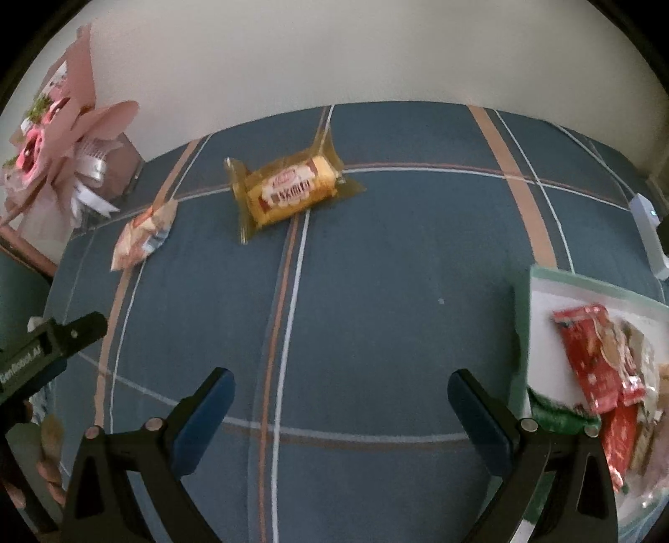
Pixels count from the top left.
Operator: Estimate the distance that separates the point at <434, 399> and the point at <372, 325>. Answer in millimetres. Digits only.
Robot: 65
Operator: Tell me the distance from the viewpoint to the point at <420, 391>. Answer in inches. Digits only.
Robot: 5.9
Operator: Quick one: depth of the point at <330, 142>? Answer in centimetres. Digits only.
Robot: 19.0
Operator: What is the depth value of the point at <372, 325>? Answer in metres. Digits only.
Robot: 0.170
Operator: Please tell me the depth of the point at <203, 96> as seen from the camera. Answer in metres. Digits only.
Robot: 0.261
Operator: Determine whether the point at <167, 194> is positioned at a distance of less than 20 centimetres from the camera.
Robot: no
